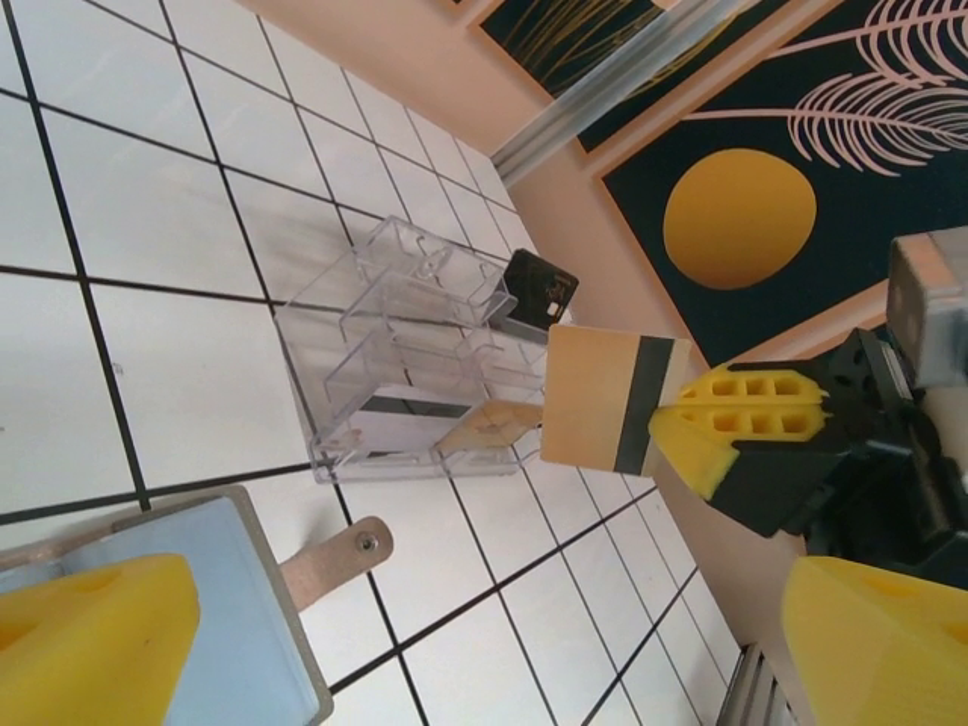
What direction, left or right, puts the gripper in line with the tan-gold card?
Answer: right
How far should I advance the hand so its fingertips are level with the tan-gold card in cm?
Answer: 15.1
